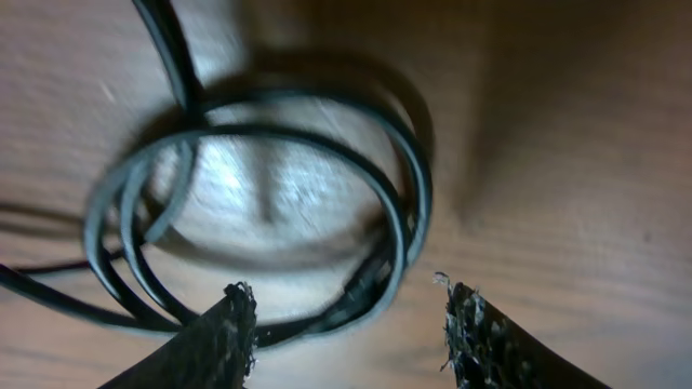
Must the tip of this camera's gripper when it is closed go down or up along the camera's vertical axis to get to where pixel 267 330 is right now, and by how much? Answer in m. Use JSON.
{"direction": "down", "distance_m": 0.019}

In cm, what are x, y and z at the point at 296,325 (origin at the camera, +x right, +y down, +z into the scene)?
(-1.5, 4.4, 11.7)

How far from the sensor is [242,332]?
0.293ft

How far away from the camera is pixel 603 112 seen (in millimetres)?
90

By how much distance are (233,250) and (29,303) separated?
0.272 ft

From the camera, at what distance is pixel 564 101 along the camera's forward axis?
8.7 centimetres

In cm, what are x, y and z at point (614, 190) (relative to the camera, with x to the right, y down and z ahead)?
(8.3, -0.1, 10.6)

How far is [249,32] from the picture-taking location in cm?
7.5

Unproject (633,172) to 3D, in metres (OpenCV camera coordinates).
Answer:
(0.085, -0.006, 0.102)

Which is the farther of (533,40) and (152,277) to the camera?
(152,277)

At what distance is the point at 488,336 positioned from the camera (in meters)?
0.07

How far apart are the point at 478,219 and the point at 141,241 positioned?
105 millimetres

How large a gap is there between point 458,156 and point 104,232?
107 millimetres

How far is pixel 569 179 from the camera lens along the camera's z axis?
10.2 cm

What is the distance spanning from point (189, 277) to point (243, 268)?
0.78 inches

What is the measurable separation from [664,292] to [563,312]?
0.124ft

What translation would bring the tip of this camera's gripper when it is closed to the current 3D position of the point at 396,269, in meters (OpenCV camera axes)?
(0.016, -0.012, 0.008)

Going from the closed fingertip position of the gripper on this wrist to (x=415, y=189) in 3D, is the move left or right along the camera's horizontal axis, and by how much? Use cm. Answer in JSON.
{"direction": "right", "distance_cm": 2.1}

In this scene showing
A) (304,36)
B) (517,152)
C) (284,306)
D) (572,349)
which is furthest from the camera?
(572,349)

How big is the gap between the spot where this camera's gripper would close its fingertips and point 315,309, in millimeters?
45

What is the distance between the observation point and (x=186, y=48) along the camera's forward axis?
76mm

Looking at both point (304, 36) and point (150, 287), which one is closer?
point (304, 36)

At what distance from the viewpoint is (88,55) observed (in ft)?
0.25

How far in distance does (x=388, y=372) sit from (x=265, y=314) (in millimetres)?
74

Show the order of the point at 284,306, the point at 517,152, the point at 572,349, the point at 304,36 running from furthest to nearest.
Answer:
the point at 572,349
the point at 284,306
the point at 517,152
the point at 304,36

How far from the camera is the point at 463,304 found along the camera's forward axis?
80 millimetres

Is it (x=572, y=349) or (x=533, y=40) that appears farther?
(x=572, y=349)
